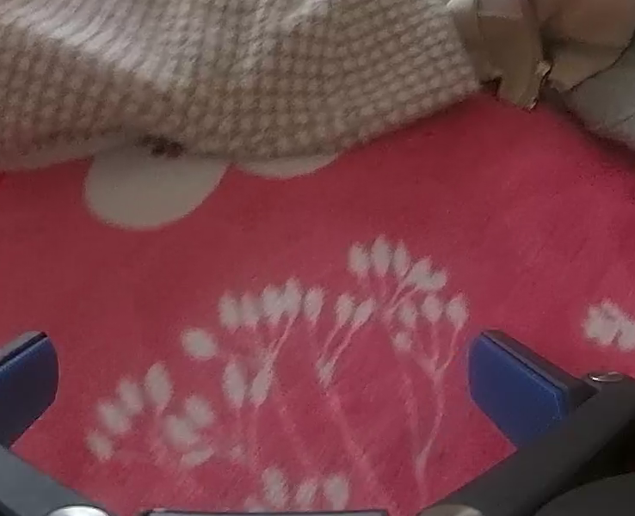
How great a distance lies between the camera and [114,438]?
268 mm

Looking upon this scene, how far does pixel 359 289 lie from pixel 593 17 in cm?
25.4

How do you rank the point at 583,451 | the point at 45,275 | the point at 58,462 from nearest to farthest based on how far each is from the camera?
the point at 583,451, the point at 58,462, the point at 45,275

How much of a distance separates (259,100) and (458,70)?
140 mm

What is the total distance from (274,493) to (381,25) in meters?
0.31

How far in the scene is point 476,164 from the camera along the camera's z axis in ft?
1.29

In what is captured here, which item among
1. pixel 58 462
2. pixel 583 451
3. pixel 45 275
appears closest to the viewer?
pixel 583 451

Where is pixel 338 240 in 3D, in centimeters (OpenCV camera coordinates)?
(1.1, -1.0, 34.8)

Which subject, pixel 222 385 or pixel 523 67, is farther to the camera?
pixel 523 67

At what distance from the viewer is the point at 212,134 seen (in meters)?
0.39

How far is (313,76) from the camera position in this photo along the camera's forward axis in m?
0.40

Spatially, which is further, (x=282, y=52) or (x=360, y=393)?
(x=282, y=52)

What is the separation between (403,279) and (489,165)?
0.11 metres

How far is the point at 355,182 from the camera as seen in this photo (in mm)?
378

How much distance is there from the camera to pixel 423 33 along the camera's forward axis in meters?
0.42

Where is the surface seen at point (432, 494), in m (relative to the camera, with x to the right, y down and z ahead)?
(0.049, 0.101, 0.255)

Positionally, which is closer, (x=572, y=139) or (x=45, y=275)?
(x=45, y=275)

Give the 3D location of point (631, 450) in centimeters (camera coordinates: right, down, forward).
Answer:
(4.5, 2.8, 8.1)

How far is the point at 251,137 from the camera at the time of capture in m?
0.39

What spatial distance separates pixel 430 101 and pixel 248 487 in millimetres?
273

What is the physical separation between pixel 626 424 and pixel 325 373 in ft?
0.73

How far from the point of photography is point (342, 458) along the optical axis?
0.874 ft

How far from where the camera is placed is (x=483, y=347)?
0.451 feet
